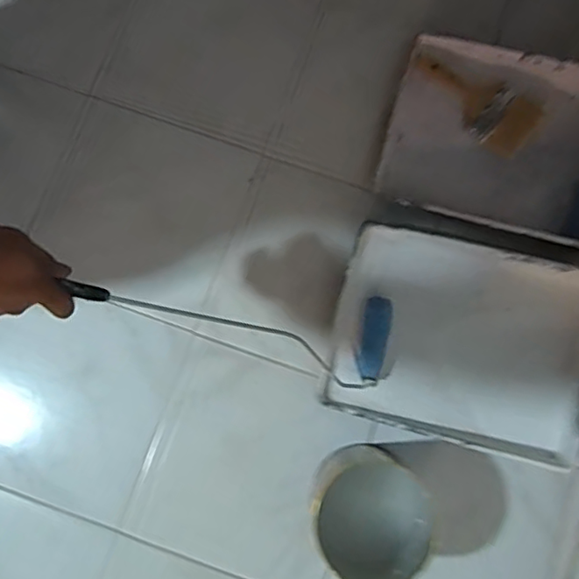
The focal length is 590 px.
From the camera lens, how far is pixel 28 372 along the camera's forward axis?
3.071 ft

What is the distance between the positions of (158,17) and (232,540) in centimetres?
85.5

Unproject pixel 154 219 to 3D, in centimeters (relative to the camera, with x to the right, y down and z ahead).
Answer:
(-21.3, -11.1, 93.6)

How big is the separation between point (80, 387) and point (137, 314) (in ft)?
0.47

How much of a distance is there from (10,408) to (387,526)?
594mm

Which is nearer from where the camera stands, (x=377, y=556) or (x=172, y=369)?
(x=377, y=556)

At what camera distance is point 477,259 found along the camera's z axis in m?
0.88

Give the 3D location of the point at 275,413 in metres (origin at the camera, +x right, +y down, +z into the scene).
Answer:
(-0.021, 0.185, 0.888)

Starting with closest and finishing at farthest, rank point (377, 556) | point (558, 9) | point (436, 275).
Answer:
point (377, 556)
point (436, 275)
point (558, 9)

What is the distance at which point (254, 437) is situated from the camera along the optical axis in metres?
0.89

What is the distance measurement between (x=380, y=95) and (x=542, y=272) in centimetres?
39.2

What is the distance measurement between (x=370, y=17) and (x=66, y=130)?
0.55 metres

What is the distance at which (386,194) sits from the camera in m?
0.90

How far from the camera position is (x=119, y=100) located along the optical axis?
98.6cm

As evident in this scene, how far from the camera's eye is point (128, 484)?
90.5 centimetres

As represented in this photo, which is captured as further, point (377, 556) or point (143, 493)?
point (143, 493)

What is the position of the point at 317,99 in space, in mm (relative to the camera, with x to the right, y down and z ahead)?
(47, -322, 985)

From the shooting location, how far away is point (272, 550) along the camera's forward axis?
0.86 metres

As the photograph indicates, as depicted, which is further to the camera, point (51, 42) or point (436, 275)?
point (51, 42)

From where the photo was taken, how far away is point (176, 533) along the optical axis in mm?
879

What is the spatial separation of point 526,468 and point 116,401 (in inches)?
24.78

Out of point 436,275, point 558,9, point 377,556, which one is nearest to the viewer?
point 377,556

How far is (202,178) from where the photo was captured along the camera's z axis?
0.95 m
